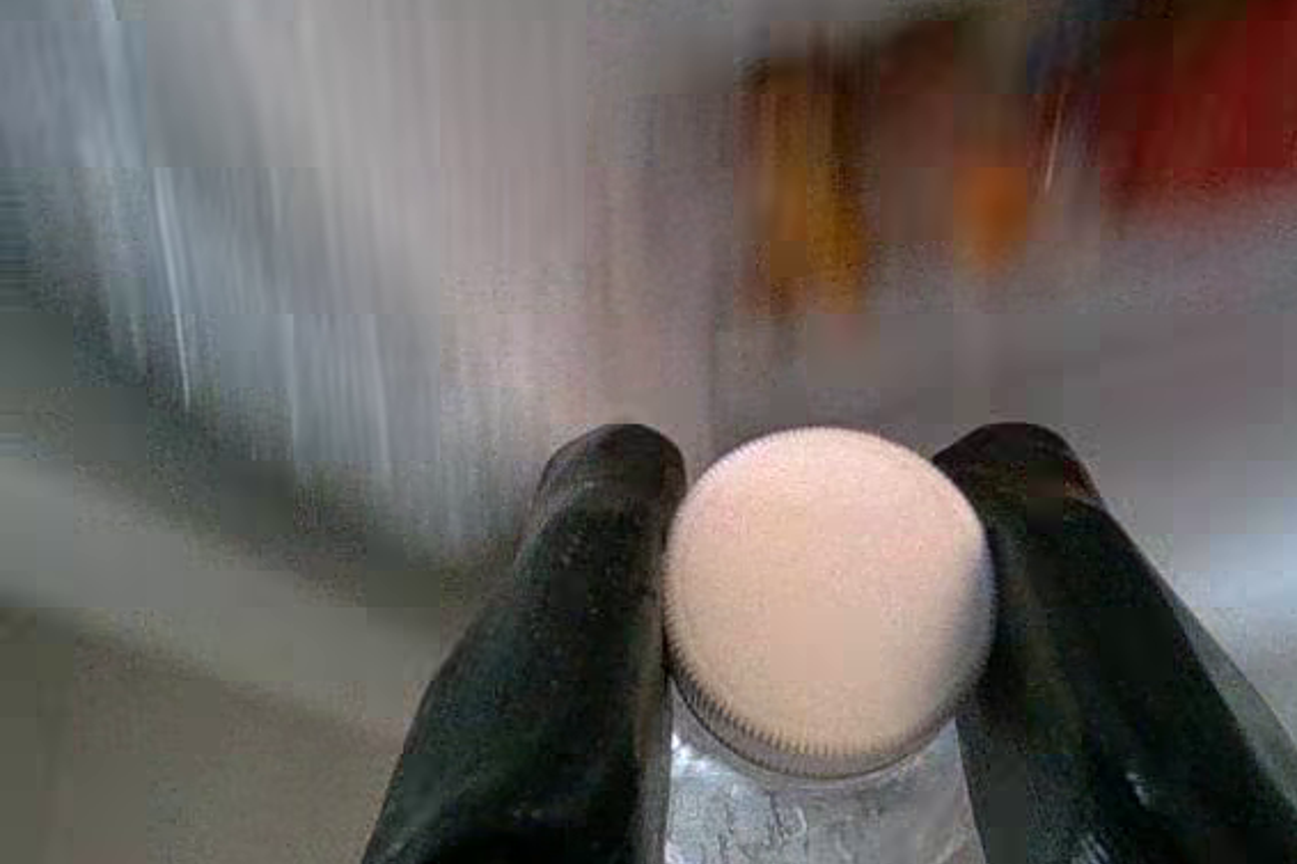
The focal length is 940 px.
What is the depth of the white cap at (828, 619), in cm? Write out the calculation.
Physical span ≈ 2.9 cm
Edge pixels: (828, 429), (828, 775)
Span in the image = 775 − 429 = 346 px
Depth = focal length × physical span / span in the image = 940 × 2.9 / 346 = 7.9 cm
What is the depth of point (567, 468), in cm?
8.9
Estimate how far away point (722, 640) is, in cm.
7.5
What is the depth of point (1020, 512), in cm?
7.8
